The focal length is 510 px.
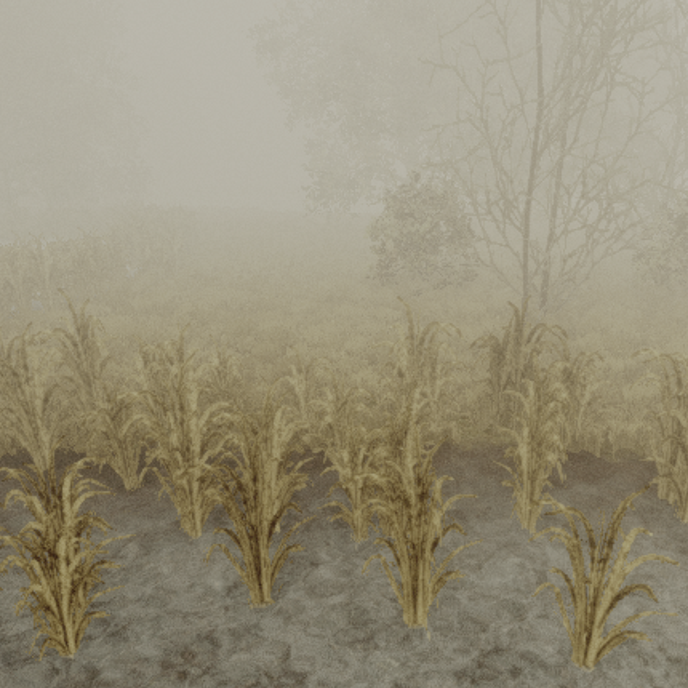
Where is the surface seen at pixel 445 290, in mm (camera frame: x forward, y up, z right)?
(13008, 1408, 2656)

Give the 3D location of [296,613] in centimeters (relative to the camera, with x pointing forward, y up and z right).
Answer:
(453, -230, -39)

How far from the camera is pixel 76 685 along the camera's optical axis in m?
4.08

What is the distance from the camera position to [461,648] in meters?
4.10

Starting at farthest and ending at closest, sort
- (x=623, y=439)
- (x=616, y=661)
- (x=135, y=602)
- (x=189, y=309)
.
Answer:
(x=189, y=309)
(x=623, y=439)
(x=135, y=602)
(x=616, y=661)

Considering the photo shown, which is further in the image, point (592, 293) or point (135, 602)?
point (592, 293)

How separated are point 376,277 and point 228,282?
176 inches

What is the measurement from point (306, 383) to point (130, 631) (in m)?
3.35

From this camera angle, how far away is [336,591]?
4.72 metres

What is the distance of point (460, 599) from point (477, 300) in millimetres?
8593

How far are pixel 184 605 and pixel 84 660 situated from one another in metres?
0.79

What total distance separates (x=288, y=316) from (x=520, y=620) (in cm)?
847

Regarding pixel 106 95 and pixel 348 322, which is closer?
pixel 348 322

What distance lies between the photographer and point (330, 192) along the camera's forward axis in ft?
74.2

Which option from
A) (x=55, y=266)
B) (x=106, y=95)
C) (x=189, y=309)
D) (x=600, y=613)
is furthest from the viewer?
(x=106, y=95)

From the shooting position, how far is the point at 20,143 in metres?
32.5

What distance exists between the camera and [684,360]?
530 cm

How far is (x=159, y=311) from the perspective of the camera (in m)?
12.7

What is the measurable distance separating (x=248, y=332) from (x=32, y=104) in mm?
27794

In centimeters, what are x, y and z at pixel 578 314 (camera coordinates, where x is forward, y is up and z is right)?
(1164, 71, 553)

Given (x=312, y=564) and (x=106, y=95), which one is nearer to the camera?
(x=312, y=564)

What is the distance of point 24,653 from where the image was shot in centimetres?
436
